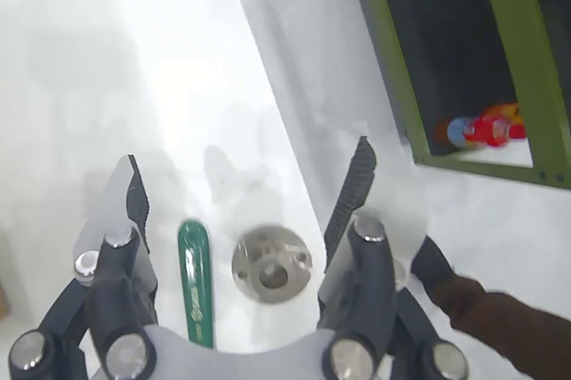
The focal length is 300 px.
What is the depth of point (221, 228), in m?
0.21
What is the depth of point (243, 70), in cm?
20.3
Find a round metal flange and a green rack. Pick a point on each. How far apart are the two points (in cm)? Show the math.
Round metal flange: pixel (272, 262), depth ≈ 19.6 cm
Green rack: pixel (525, 49), depth ≈ 35.2 cm
Difference across the image ≈ 40.0 cm
Depth difference = 35.2 - 19.6 = 15.6 cm
Distance = √(difference across the image² + depth difference²) = √(40.0² + 15.6²) = 42.9 cm
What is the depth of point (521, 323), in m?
0.49
